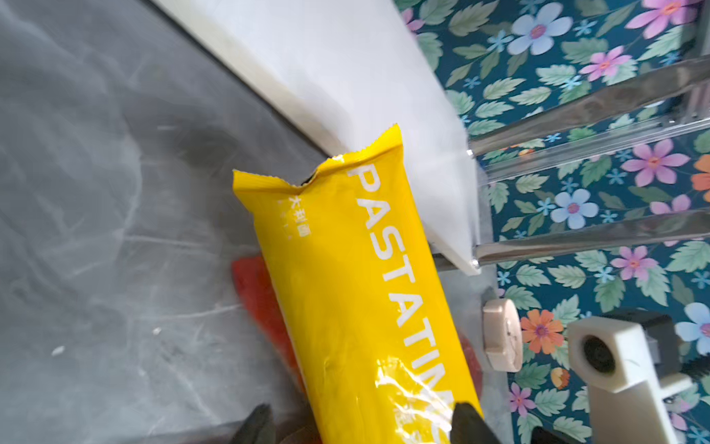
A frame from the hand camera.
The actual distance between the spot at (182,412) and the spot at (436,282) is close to 5.9 in.
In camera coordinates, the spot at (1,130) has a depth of 5.8 in.
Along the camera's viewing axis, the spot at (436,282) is 6.8 in out.
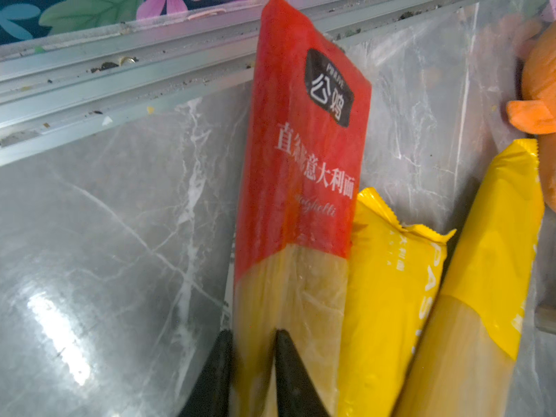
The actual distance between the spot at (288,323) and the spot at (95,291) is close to 3.4 in.
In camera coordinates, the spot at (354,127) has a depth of 5.4 in.
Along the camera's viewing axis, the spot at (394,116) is 7.4 in out.
